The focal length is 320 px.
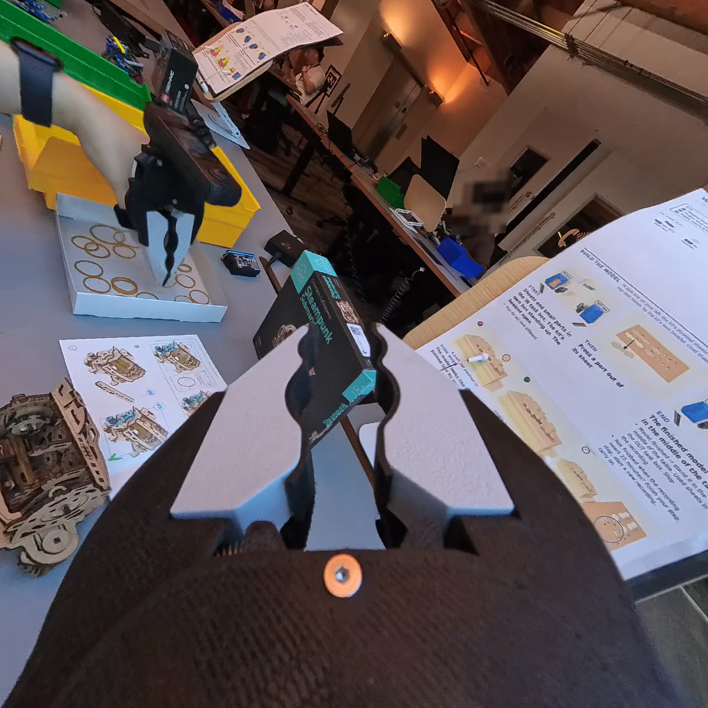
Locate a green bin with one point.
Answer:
[50,44]

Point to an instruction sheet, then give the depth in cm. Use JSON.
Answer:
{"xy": [140, 385], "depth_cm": 33.4}

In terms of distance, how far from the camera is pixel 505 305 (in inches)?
15.64

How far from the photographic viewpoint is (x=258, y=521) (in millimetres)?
61

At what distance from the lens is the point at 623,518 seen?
300 millimetres

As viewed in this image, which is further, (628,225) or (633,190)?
(633,190)

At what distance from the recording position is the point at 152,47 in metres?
1.19

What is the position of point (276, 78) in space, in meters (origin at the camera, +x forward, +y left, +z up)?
(3.493, 0.853, 3.029)

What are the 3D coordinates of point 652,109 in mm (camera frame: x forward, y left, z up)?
(3372, -3105, 2543)

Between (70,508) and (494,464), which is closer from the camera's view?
(494,464)

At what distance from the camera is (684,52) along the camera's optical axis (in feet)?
10.39

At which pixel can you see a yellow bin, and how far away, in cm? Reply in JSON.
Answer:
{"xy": [231, 217], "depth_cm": 55.3}

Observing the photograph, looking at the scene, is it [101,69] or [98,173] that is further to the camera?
[101,69]

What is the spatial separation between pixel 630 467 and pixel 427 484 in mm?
351

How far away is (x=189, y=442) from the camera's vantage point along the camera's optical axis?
0.253 ft

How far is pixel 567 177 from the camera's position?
12.791ft

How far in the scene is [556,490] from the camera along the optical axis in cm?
6.8

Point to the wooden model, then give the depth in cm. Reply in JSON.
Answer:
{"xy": [33, 467], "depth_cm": 21.2}

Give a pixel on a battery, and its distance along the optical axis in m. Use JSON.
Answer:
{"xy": [241, 262], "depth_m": 0.566}

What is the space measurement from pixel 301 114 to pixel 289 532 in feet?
9.80

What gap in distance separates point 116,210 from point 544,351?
1.680 ft

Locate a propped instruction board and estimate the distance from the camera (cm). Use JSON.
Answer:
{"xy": [584, 385], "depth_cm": 33.9}

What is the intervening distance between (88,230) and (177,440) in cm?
51.3
